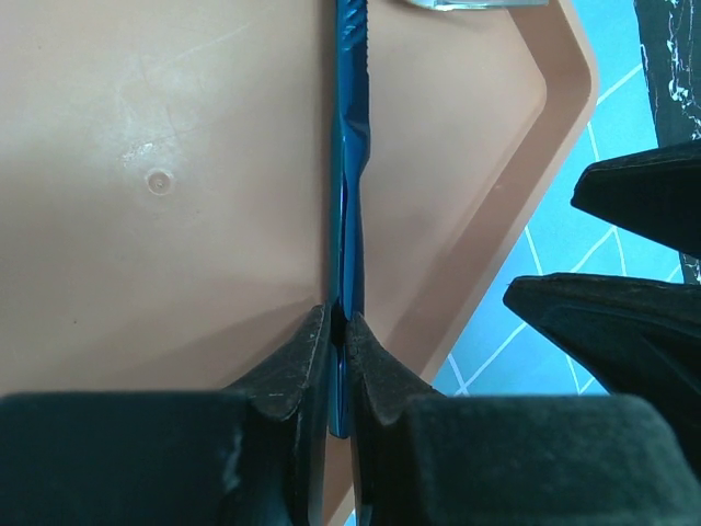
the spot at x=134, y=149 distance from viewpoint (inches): 5
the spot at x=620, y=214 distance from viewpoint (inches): 5
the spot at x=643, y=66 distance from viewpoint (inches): 11
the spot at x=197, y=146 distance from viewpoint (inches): 5
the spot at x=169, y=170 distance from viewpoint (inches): 5
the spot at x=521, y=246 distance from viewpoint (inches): 9
